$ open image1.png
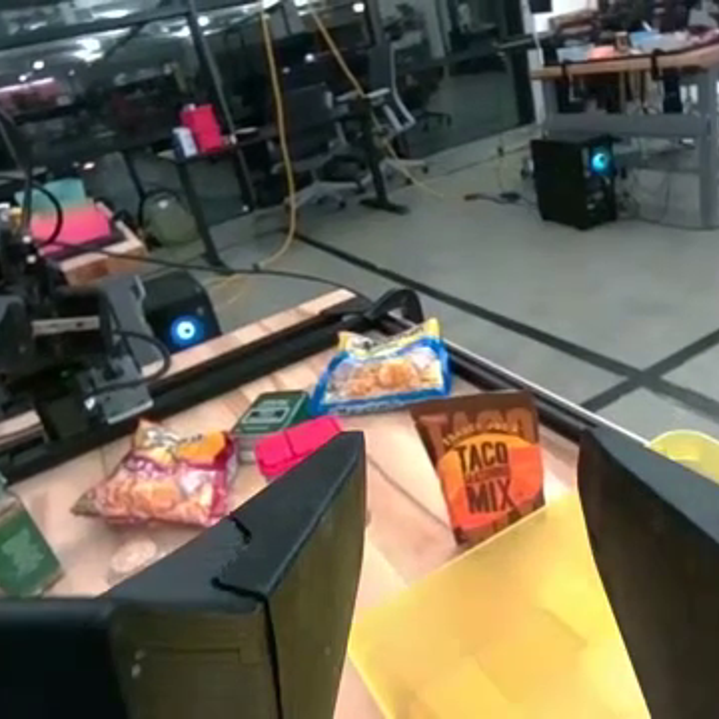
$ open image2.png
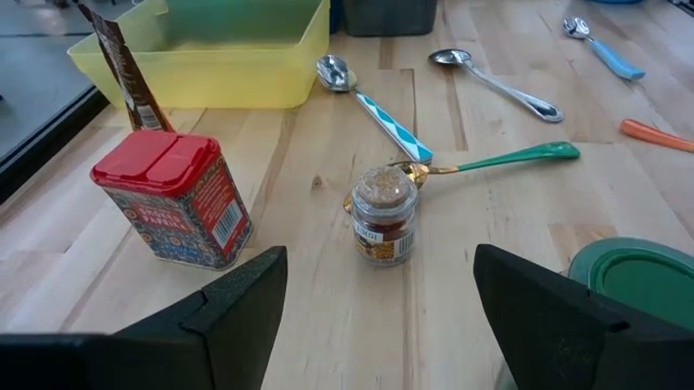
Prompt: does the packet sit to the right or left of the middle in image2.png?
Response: left

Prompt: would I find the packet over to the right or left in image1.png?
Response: right

